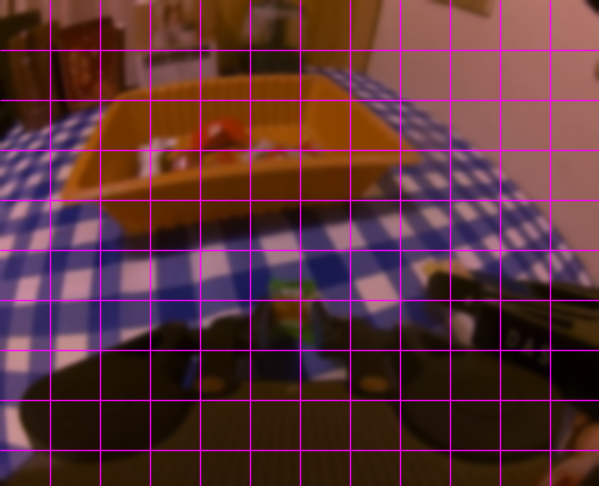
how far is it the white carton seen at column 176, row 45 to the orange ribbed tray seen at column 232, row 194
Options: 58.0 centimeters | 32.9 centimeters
32.9 centimeters
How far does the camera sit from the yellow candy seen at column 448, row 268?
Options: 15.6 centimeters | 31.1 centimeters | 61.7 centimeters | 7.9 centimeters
15.6 centimeters
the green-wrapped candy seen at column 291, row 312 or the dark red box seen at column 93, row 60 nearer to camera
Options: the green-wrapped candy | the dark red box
the green-wrapped candy
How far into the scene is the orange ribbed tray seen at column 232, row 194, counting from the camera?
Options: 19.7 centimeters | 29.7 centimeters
19.7 centimeters
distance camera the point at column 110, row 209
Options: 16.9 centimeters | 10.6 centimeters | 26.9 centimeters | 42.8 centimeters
16.9 centimeters
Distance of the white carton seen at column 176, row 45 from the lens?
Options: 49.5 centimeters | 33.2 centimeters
33.2 centimeters
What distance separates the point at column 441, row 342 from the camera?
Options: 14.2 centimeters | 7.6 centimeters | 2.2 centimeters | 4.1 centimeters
7.6 centimeters
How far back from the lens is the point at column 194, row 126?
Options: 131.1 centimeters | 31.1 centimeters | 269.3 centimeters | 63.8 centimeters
31.1 centimeters
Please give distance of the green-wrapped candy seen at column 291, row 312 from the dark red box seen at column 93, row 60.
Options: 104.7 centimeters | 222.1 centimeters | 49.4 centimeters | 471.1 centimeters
49.4 centimeters
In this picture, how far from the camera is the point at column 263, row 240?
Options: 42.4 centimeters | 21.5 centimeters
21.5 centimeters
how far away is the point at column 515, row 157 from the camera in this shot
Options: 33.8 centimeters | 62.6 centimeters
33.8 centimeters
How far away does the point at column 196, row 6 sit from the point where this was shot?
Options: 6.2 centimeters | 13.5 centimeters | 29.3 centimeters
29.3 centimeters
